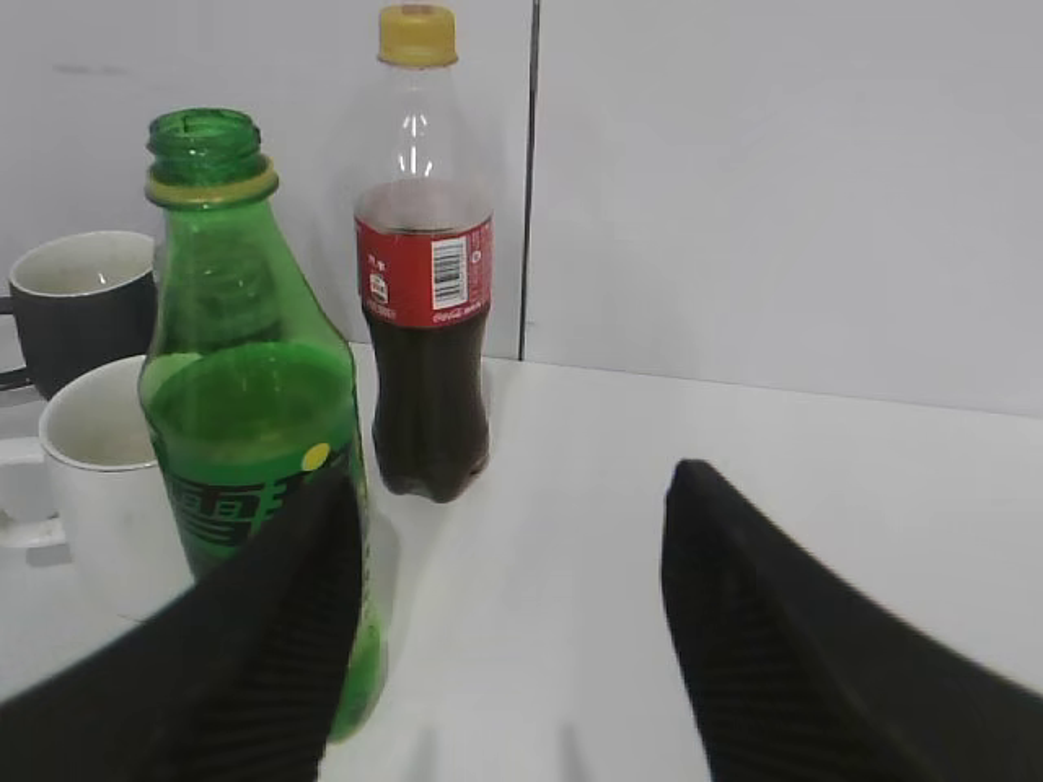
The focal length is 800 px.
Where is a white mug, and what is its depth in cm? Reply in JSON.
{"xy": [114, 517], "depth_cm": 33.5}
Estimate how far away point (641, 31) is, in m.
0.432
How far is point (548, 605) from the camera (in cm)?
34.6
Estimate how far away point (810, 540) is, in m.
0.402
